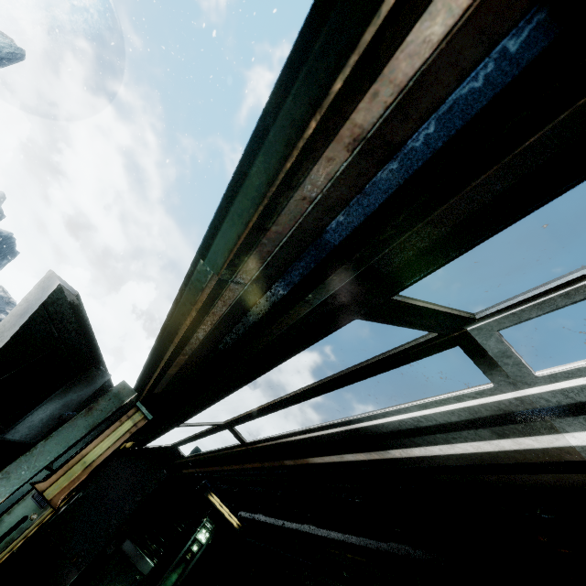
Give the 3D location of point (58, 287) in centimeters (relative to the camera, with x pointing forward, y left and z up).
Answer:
(177, 142, 3)

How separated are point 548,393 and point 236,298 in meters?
1.56

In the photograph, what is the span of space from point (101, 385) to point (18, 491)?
86cm

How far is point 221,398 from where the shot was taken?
2467 mm

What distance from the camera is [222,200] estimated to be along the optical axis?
0.70 metres

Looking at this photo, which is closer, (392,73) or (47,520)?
(392,73)

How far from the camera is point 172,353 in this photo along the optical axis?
1400 millimetres

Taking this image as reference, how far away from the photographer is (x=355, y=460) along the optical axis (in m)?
2.69

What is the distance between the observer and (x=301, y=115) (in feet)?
1.64

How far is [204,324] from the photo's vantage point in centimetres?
115

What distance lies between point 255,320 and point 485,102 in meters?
0.93

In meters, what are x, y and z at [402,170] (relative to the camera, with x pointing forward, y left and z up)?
(0.59, -0.22, 0.25)

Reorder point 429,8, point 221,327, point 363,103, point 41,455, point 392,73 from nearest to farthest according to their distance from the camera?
point 429,8
point 392,73
point 363,103
point 221,327
point 41,455

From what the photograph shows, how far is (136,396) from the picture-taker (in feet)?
7.32

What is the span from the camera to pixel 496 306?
51.3 inches

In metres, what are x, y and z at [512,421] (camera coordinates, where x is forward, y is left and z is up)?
(1.60, -1.20, -0.70)

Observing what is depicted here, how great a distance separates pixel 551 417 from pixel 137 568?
433 inches

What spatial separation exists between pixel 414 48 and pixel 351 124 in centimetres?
13

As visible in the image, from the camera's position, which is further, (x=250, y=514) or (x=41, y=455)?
(x=250, y=514)

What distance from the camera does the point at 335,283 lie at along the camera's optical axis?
0.96 meters

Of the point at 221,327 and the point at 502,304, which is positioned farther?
the point at 502,304

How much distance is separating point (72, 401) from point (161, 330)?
4.91ft

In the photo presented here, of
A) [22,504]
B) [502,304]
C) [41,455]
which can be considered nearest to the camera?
[502,304]
